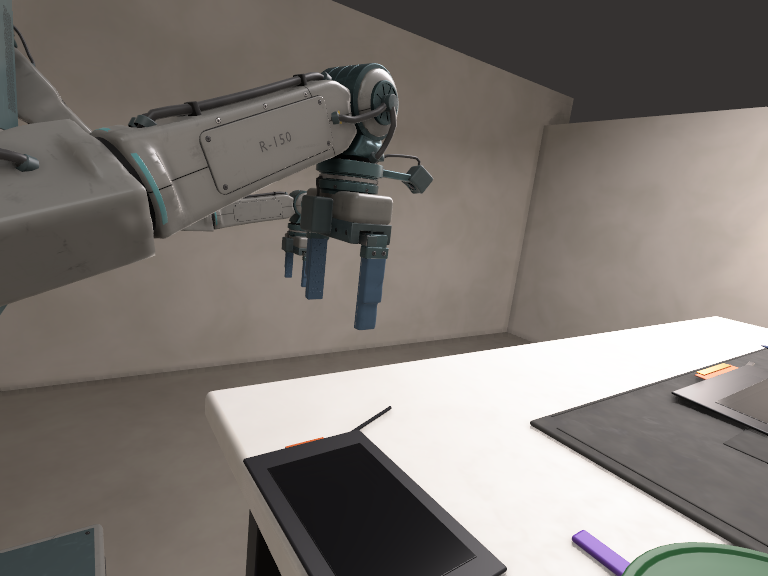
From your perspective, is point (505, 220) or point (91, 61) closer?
point (91, 61)

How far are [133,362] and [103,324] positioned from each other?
264 millimetres

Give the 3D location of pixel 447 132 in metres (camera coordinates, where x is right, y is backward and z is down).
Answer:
(0.472, -3.182, -1.155)

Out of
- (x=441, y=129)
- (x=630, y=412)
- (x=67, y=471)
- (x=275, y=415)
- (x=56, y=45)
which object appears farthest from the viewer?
(x=441, y=129)

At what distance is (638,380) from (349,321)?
221.9cm

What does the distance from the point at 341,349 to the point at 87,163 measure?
2908mm

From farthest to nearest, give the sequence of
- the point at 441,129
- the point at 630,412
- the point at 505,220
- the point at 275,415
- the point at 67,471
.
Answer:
the point at 505,220
the point at 441,129
the point at 67,471
the point at 630,412
the point at 275,415

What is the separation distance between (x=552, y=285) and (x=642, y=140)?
50.41 inches

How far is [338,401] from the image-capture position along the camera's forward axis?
2.482ft

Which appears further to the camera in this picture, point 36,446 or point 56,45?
point 56,45

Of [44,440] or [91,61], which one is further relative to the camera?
[91,61]

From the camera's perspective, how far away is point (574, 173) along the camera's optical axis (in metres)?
3.526

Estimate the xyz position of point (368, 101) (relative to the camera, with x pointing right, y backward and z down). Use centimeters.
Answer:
(-1.4, -39.8, -17.4)

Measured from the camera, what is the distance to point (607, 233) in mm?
3312

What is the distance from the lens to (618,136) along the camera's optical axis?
3230 mm

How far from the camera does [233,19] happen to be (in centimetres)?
223.5

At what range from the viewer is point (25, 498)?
1.427 meters

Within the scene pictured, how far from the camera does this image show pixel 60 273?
0.826ft

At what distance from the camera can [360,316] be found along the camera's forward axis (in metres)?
0.421

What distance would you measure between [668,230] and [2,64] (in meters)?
3.444

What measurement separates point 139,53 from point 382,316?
2.133 meters

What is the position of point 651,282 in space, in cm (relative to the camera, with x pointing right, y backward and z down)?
(191.1, -306.0, -3.9)

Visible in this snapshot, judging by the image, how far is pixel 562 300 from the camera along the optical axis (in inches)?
143.23
